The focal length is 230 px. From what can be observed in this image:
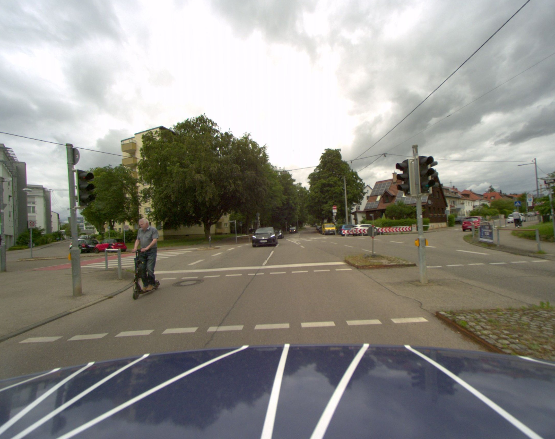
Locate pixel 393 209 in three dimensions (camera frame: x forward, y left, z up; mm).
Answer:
(33900, -17175, 1487)

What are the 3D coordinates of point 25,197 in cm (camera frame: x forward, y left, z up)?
(5416, 5520, 469)

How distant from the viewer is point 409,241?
60.2 ft

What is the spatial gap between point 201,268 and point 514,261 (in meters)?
12.2

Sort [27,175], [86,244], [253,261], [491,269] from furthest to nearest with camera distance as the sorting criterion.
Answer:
1. [27,175]
2. [86,244]
3. [253,261]
4. [491,269]

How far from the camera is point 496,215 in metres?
65.3

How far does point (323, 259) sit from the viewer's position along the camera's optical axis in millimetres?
11096

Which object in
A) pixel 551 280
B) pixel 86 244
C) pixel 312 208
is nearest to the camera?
pixel 551 280

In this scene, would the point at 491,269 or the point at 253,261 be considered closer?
the point at 491,269

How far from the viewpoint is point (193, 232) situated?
48284mm

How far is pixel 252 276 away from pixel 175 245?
2646 cm

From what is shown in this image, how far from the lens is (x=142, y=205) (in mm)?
37043

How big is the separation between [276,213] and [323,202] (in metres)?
10.8

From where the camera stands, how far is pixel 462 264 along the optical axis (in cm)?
834

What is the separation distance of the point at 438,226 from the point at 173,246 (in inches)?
1557

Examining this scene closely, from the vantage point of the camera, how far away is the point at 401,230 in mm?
29057

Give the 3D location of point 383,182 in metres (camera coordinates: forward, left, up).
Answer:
(43.17, -19.84, 6.88)

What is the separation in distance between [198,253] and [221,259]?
4.29m

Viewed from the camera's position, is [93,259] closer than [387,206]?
Yes

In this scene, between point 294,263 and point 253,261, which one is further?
point 253,261

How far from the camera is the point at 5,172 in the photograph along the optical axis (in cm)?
4068

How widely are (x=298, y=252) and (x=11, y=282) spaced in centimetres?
1207

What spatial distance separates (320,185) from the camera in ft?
158
